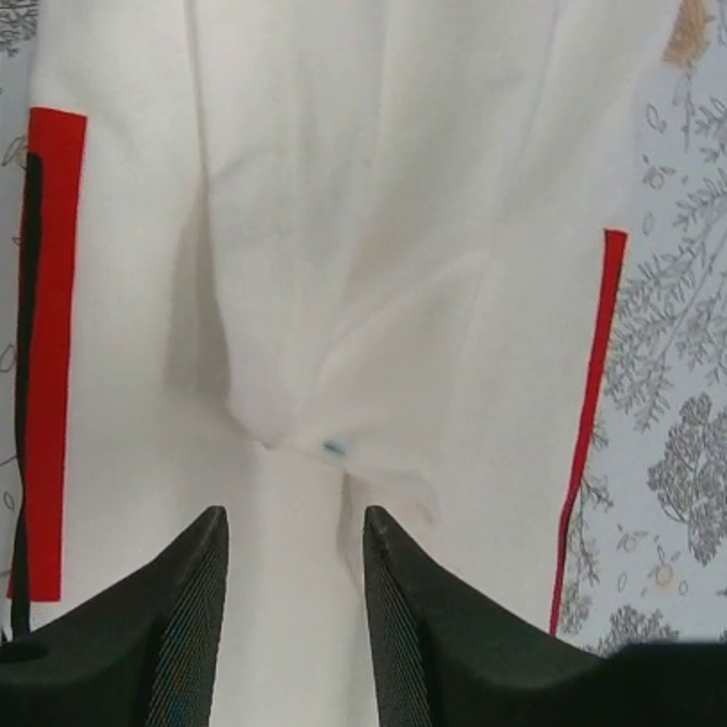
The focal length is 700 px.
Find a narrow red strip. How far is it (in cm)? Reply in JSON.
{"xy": [56, 138], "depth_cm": 18.2}
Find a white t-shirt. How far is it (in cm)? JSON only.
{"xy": [345, 204], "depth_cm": 20.2}
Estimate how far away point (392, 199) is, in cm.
21.4
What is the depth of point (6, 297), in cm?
20.6
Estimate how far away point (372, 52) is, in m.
0.207
